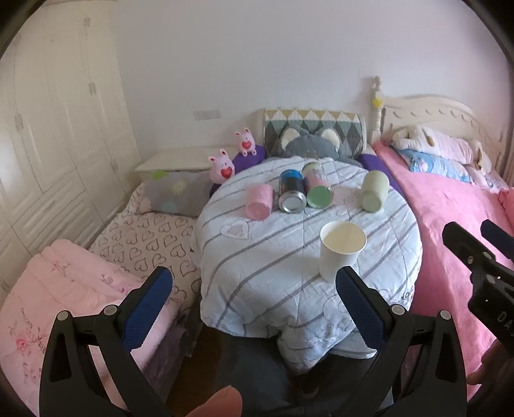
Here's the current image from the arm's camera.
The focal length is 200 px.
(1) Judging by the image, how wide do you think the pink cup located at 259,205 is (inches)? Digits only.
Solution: 2.3
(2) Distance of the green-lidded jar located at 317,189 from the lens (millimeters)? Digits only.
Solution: 436
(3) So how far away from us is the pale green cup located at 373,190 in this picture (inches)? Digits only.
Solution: 15.7
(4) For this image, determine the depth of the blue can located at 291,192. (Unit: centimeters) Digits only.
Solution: 42.8
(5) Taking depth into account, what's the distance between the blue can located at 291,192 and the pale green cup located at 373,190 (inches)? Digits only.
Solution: 7.8
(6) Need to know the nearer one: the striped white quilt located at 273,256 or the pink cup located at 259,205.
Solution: striped white quilt
